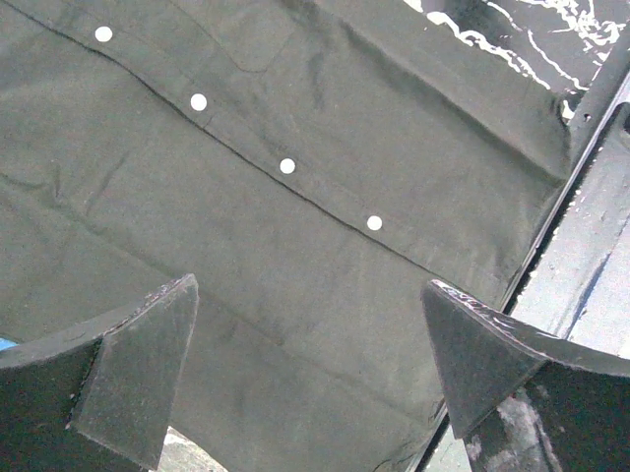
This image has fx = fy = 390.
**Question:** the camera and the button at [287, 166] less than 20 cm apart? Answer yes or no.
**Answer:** No

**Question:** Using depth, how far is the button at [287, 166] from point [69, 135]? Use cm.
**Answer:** About 16.6 cm

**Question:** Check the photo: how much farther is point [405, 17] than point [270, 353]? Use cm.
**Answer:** About 6.4 cm

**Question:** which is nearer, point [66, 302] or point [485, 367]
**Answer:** Point [485, 367]

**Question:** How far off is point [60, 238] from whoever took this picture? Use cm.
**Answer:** About 27.9 cm

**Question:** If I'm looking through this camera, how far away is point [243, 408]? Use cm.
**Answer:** About 29.3 cm

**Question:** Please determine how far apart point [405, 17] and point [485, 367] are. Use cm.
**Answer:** About 36.3 cm

